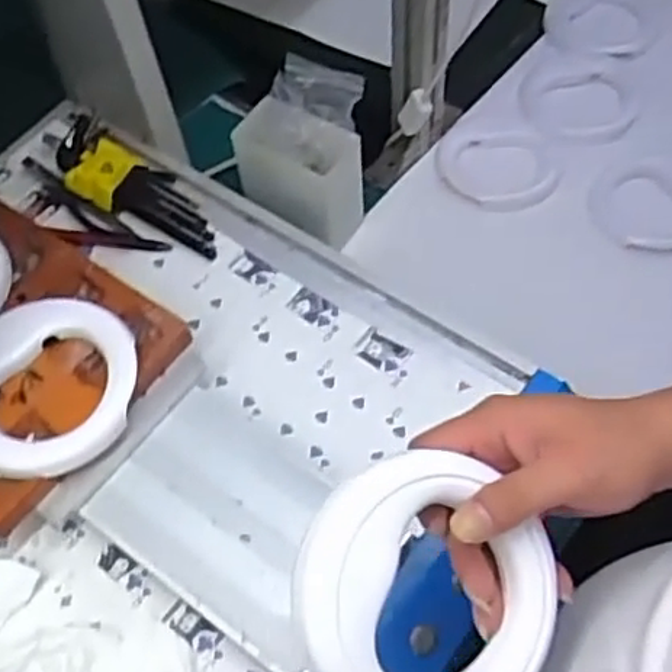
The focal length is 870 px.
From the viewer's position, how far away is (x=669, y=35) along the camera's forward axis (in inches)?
40.84

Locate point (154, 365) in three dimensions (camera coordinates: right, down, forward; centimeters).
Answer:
(-12.9, 2.1, 61.3)

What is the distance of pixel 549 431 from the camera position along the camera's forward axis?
0.418 metres

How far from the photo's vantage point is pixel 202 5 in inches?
45.17

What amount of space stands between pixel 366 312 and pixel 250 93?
1.731 ft

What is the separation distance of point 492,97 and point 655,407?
65.5 centimetres

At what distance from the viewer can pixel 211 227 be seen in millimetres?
733

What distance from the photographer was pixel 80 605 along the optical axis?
0.579 meters

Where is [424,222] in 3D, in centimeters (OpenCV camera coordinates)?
(9.4, -12.0, 92.6)

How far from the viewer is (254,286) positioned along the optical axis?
70.6cm

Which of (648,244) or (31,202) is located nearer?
(31,202)

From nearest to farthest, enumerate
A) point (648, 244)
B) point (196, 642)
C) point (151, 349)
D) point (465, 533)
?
point (465, 533), point (196, 642), point (151, 349), point (648, 244)

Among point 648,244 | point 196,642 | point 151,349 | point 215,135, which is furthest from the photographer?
point 215,135

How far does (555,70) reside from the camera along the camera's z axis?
3.366ft

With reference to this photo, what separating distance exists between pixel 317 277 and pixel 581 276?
0.335m

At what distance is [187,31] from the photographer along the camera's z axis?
3.559 ft

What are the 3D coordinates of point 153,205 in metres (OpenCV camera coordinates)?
(-0.154, -0.109, 0.727)

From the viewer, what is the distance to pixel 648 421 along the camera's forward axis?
42.6cm

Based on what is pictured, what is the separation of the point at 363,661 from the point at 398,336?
1.058 feet

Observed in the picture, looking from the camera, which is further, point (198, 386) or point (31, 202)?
point (31, 202)

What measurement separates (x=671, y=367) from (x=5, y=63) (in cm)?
75.3

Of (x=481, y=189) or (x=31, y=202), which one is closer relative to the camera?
(x=31, y=202)

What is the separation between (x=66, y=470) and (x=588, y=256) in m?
0.576
